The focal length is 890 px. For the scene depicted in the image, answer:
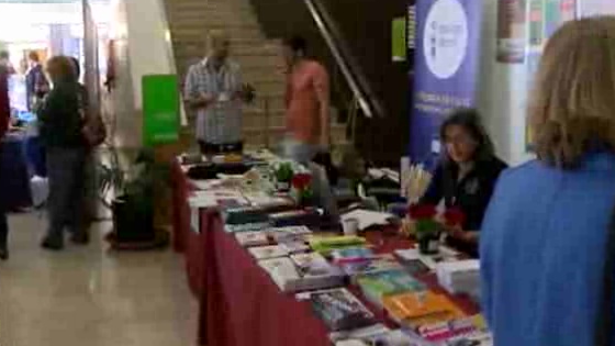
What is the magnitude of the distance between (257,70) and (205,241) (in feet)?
13.7

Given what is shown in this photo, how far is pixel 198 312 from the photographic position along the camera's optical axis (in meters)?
3.88

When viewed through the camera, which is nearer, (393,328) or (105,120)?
(393,328)

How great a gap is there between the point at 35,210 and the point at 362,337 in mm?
4141

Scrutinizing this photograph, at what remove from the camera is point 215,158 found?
15.3 feet

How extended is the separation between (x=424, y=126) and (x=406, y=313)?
3.44m

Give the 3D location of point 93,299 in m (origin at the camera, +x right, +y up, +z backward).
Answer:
(-1.04, -0.61, -4.35)

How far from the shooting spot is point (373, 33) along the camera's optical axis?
8330 millimetres

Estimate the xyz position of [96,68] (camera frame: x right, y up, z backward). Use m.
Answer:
(-1.48, 0.73, -6.23)

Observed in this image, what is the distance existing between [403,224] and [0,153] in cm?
259

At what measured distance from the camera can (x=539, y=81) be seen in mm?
1140

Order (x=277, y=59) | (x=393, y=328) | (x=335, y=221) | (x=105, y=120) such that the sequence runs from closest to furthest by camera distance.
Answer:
(x=393, y=328)
(x=335, y=221)
(x=105, y=120)
(x=277, y=59)

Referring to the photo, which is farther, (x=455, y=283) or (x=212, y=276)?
(x=212, y=276)

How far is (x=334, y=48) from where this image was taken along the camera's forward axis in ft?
22.9

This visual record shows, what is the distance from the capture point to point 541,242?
1133mm

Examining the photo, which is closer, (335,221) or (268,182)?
(335,221)

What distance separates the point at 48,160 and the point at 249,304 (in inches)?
93.6

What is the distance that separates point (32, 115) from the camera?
4401mm

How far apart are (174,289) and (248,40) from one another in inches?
156

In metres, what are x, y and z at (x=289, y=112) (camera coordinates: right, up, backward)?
(-0.10, 0.34, -5.09)

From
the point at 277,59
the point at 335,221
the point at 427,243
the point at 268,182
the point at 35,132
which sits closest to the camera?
the point at 427,243

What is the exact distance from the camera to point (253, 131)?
260 inches

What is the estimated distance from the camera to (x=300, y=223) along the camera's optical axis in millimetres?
2971
